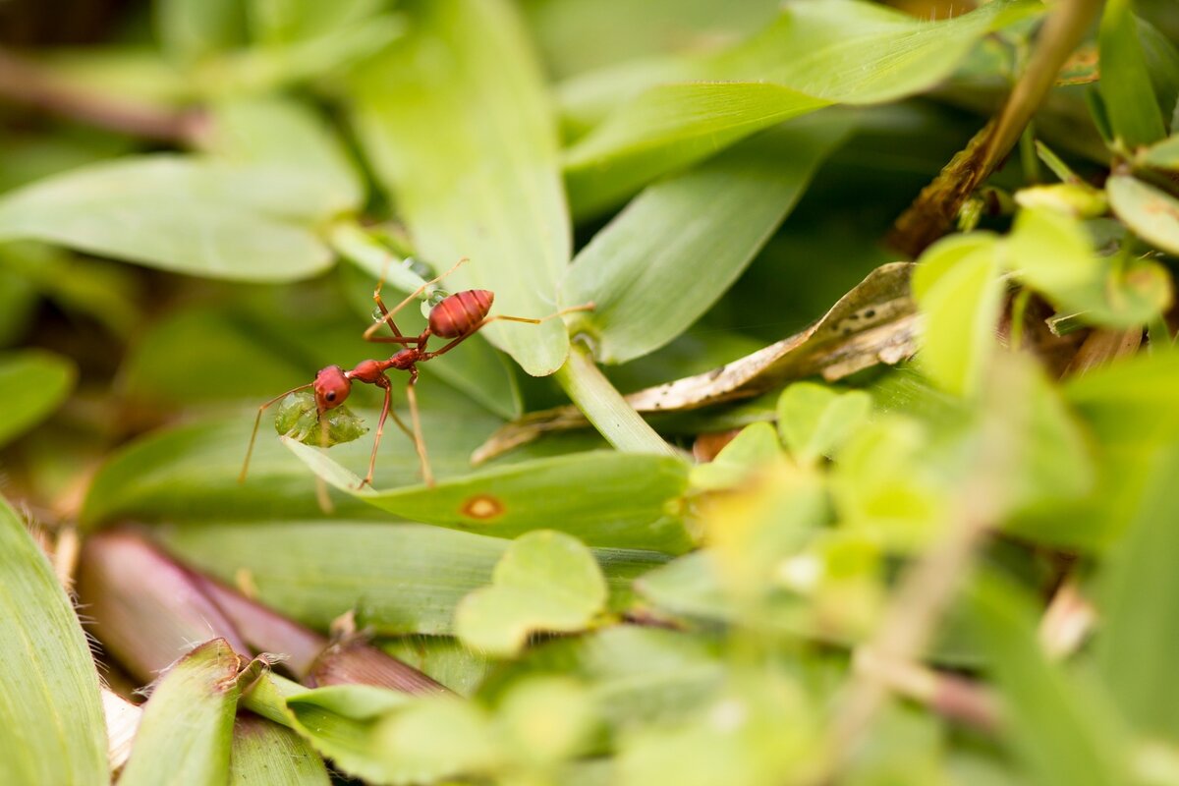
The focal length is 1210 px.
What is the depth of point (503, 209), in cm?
6.5
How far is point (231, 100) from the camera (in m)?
0.082
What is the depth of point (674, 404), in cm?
5.6
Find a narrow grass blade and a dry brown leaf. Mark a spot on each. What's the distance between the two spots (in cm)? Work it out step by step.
Narrow grass blade: at (369, 569), depth ≈ 5.9 cm
Dry brown leaf: at (772, 364), depth ≈ 5.4 cm
Offset in the image plane ≈ 2.1 cm
Depth offset = 5.9 - 5.4 = 0.5 cm
Distance = √(offset in the image plane² + depth offset²) = √(2.1² + 0.5²) = 2.2 cm
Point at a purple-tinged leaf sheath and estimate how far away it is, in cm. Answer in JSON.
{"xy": [146, 604], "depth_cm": 6.3}
